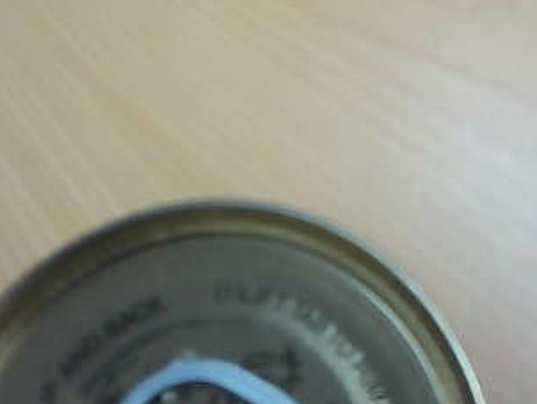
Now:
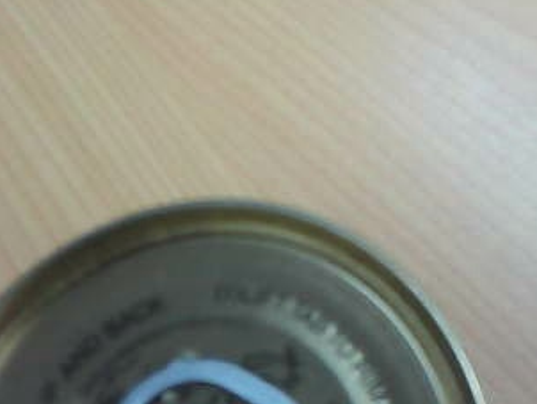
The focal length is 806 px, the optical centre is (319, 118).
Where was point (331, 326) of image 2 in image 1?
moved
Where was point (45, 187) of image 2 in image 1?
hidden
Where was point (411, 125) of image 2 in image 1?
[401, 236]
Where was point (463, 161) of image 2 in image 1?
[450, 270]
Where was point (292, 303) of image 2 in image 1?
moved
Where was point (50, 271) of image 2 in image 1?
on the gripper
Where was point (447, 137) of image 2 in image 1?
[434, 248]
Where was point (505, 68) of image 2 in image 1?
[488, 180]
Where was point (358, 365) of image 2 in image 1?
moved
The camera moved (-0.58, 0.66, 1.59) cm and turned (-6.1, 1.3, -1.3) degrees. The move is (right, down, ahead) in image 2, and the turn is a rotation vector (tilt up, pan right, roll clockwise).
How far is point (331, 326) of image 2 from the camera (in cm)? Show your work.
Match in image 1: it moved, so can't triangulate
Estimated depth ≈ 8.5 cm
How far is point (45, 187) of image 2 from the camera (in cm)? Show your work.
Match in image 1: hidden, so can't triangulate
Estimated depth ≈ 17.7 cm
